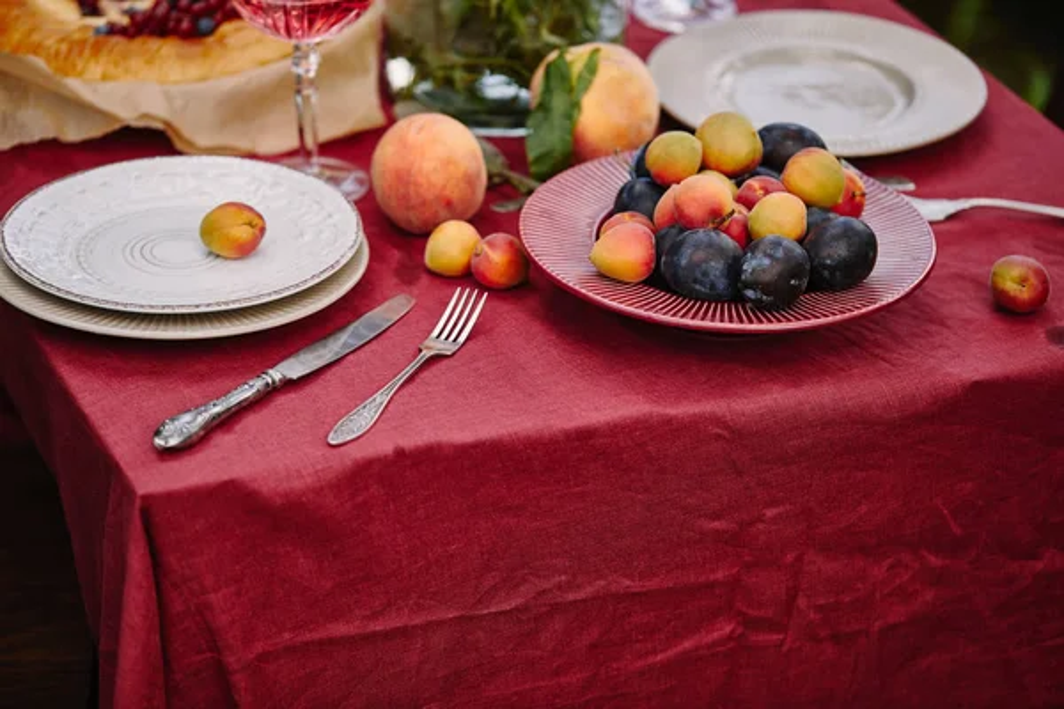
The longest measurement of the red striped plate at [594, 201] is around 0.8 ft.
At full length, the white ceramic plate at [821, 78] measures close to 0.9 ft.
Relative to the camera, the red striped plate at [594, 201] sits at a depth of 4.1 ft.
